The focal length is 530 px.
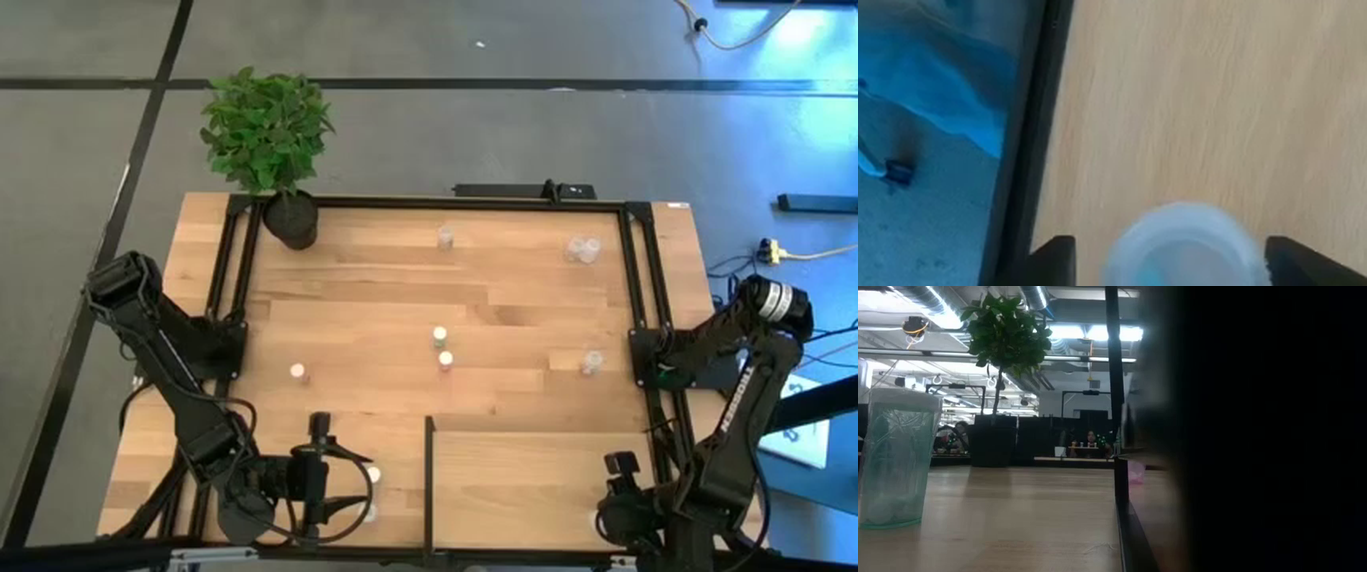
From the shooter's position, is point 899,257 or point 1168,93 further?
point 899,257

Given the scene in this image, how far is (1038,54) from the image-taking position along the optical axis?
6.82 inches

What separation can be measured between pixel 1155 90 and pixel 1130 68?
0.41 inches

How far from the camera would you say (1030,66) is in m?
0.18

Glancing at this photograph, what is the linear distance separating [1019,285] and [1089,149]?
85 millimetres

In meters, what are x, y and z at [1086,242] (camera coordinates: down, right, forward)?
(0.030, -0.008, 0.158)

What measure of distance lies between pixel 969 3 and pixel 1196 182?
1.00 meters

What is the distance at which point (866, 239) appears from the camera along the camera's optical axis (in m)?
1.09

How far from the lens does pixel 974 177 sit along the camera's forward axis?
106.1 cm

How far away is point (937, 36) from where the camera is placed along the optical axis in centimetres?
59.0

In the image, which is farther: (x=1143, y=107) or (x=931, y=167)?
(x=931, y=167)

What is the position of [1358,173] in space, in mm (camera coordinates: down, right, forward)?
(9, 70, 149)

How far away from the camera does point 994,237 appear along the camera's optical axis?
0.20 meters

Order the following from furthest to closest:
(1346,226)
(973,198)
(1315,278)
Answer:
(973,198), (1346,226), (1315,278)

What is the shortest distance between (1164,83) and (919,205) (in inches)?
39.71

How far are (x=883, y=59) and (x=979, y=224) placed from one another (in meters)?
0.54

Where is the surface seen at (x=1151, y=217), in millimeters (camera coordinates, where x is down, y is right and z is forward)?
(22, 11, 153)

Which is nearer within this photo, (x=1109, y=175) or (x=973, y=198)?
(x=1109, y=175)

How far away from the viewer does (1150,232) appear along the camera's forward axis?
0.476 ft

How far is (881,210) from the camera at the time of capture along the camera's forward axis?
1.09 m

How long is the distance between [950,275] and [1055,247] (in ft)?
3.38

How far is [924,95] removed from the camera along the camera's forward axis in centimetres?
60.9

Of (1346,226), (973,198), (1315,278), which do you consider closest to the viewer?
(1315,278)
